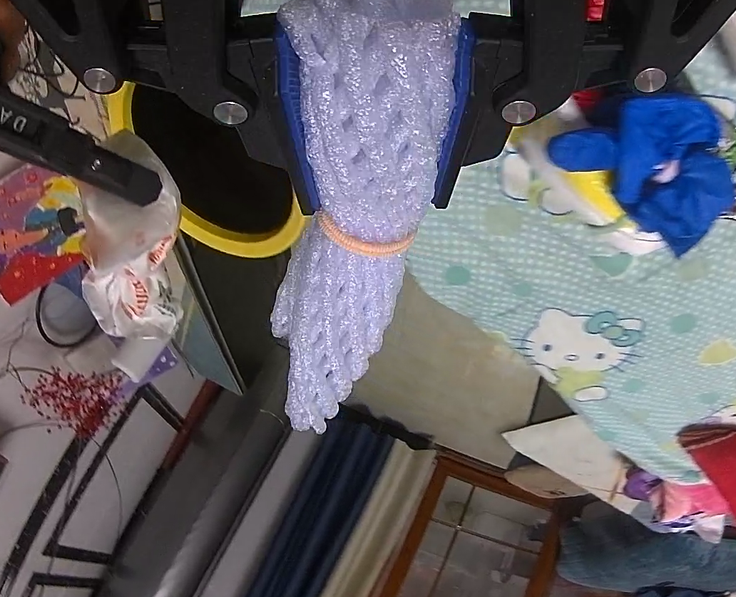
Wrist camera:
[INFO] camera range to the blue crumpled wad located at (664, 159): 5.4 inches
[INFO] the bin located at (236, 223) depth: 20.4 inches
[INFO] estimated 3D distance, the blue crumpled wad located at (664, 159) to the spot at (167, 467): 80.8 inches
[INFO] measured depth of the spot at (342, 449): 79.3 inches
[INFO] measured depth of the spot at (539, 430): 29.8 inches
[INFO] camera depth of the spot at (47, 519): 41.4 inches
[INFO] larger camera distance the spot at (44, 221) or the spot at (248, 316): the spot at (248, 316)
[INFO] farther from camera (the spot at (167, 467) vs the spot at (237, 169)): the spot at (167, 467)
